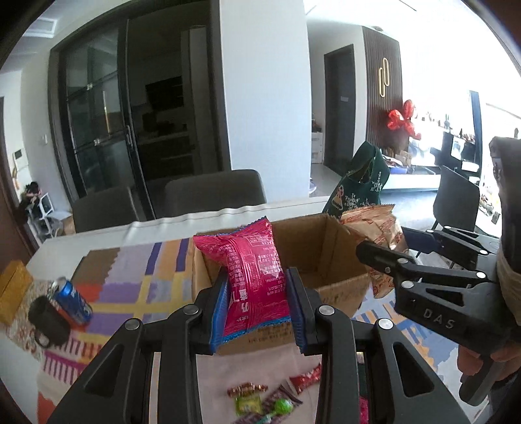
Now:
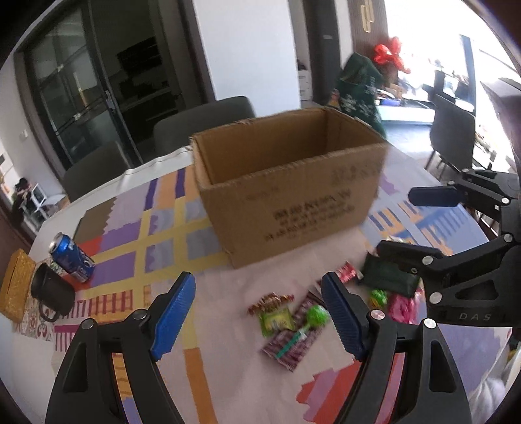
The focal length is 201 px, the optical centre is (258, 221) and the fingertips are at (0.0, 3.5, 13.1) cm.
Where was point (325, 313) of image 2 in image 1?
[290, 406]
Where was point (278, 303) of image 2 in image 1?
[252, 391]
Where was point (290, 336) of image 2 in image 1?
[258, 418]
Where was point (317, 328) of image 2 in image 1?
[282, 415]
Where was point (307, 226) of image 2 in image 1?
[288, 334]
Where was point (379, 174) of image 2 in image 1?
[362, 295]
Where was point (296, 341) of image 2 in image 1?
[263, 422]
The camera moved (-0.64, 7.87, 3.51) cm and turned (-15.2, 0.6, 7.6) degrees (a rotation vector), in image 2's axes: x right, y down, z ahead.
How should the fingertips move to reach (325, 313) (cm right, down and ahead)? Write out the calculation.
Same point in image 1: (290, 406)
Lens distortion: too large to triangulate
Estimated depth: about 20.0 cm
Right of the camera: about 7.6 cm
Down from the camera: about 10.3 cm
Offset = (right, down, depth) - fingertips = (7.6, 10.3, 20.0) - (0.0, 3.5, 13.1) = (7.6, 6.8, 6.9) cm
Would the fingertips close on that exact spot? no
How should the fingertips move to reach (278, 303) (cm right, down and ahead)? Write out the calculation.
Same point in image 1: (252, 391)
Lens distortion: too large to triangulate
Estimated depth: about 23.1 cm
Right of the camera: about 2.5 cm
Down from the camera: about 10.0 cm
Offset = (right, down, depth) - fingertips = (2.5, 10.0, 23.1) - (0.0, 3.5, 13.1) = (2.5, 6.5, 10.0) cm
Would the fingertips close on that exact spot? no
